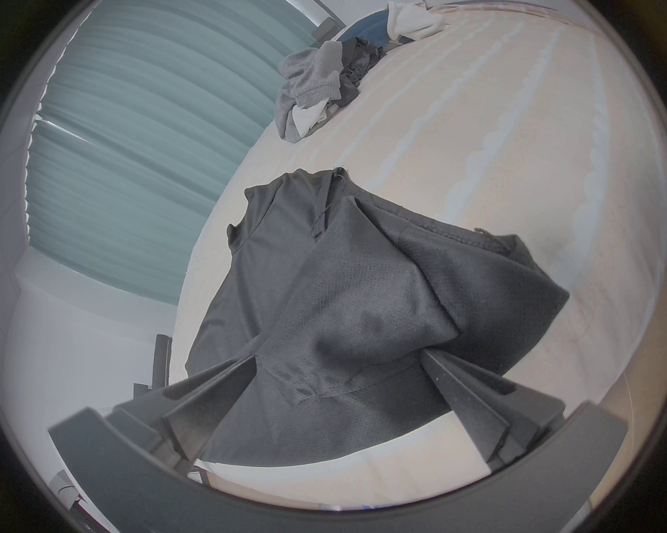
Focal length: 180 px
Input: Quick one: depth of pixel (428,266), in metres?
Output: 0.094 m
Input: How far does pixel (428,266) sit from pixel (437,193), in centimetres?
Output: 5.7 cm
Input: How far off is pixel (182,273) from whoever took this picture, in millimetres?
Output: 1669 mm
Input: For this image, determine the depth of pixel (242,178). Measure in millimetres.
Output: 679 mm
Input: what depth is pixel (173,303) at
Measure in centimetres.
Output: 187.3 cm
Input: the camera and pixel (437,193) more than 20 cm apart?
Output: No
